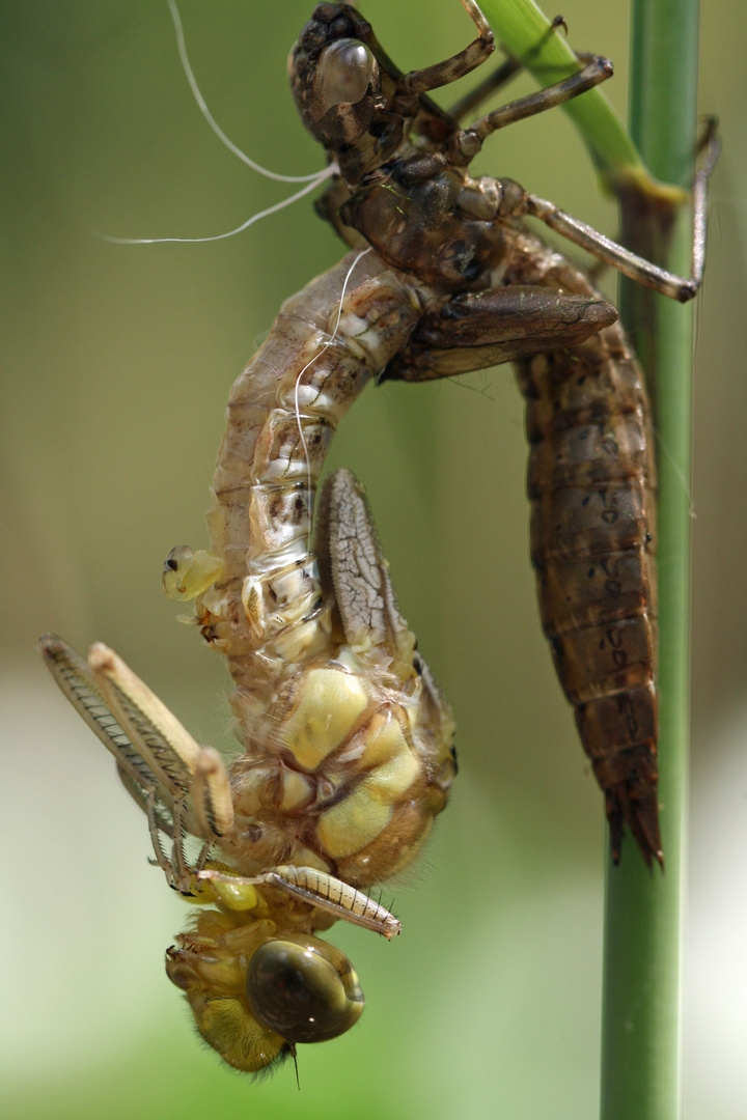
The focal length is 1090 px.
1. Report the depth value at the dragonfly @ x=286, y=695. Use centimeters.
5.2 cm.
